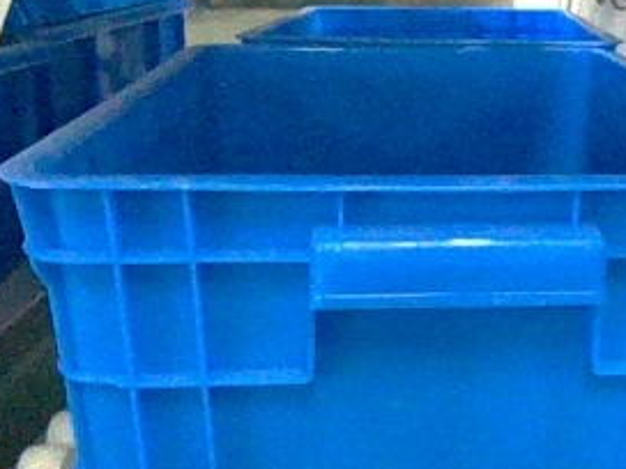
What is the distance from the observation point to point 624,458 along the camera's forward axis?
36.2 centimetres

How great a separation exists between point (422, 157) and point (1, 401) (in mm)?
368

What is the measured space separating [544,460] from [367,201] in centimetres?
13.4

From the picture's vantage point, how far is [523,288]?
0.319 metres

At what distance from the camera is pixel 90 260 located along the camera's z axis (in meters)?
0.339

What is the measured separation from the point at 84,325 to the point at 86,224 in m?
0.041

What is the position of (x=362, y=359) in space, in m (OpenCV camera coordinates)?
(0.019, 0.048, 0.350)

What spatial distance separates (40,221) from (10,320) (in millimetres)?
289

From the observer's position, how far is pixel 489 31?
1.140m

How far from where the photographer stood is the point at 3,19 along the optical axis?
0.705m

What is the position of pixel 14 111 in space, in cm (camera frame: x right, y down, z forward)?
(-20.8, -8.6, 71.4)

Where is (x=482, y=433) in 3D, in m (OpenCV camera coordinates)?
(0.067, 0.080, 0.361)

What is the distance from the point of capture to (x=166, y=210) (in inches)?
13.04

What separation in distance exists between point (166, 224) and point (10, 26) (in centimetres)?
51.0

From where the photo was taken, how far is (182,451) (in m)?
0.368

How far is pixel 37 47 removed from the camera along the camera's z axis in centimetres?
74.0

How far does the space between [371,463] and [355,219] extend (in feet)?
0.348

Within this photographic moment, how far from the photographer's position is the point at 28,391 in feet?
1.834
